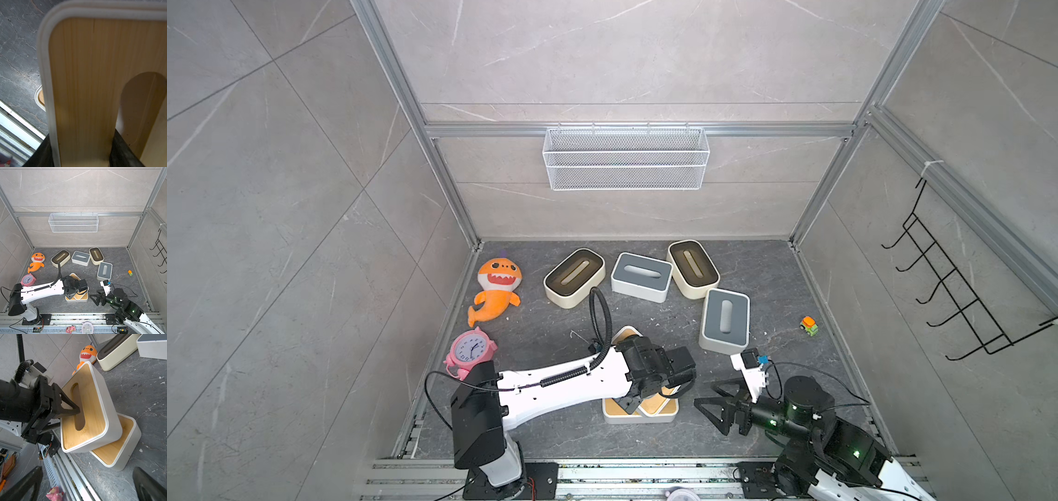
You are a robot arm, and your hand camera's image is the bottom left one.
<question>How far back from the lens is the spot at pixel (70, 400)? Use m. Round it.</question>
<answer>0.20</answer>
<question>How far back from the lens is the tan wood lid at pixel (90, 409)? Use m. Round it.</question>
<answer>0.18</answer>
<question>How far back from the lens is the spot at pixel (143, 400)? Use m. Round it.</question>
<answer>0.28</answer>
